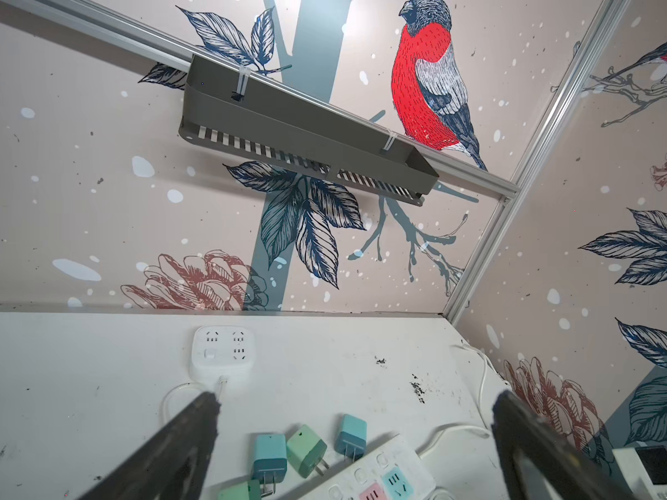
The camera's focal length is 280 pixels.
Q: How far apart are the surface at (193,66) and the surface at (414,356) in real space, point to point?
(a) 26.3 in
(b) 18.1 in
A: (a)
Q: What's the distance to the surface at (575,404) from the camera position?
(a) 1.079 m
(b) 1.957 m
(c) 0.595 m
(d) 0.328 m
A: (c)
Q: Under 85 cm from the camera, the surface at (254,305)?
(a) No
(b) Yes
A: (b)
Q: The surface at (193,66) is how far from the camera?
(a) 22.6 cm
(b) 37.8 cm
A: (b)
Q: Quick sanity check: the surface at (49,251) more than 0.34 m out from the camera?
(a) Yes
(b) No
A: (a)
